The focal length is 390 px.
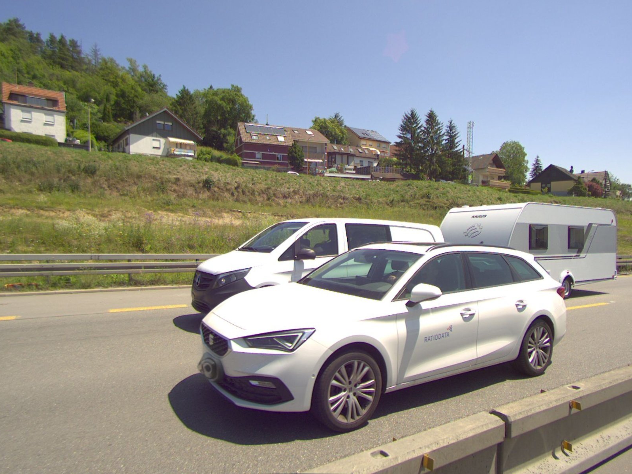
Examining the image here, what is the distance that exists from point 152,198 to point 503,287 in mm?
35362

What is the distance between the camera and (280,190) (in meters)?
46.2

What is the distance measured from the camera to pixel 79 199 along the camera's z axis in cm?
2904

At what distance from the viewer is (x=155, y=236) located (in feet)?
53.9

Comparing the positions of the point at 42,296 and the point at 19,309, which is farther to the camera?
the point at 42,296

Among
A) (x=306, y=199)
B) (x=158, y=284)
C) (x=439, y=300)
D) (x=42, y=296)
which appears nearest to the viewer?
(x=439, y=300)

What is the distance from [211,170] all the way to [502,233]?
3762 centimetres

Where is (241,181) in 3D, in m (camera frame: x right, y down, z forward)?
(-8.59, -6.11, 44.55)

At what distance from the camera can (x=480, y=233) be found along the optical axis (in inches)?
430

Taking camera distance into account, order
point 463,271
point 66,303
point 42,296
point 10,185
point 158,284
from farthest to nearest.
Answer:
point 10,185
point 158,284
point 42,296
point 66,303
point 463,271

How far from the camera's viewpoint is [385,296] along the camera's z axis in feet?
12.1

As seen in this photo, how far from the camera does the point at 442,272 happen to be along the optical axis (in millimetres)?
4493

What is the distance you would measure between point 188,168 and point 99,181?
974 cm

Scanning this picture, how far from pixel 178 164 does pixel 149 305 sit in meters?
36.9

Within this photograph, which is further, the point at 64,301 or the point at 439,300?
the point at 64,301

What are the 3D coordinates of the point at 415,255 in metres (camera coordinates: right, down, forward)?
(1.28, 0.23, 5.07)

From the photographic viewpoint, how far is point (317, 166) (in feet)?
248

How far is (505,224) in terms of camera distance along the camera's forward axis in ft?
34.2

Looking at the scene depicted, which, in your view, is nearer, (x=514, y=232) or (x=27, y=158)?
(x=514, y=232)

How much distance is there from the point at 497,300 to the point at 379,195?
4978 cm

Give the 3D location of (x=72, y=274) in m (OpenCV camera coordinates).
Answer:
(-6.85, 1.00, 10.75)

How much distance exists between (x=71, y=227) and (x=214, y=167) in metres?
30.1

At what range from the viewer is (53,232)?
46.7 feet
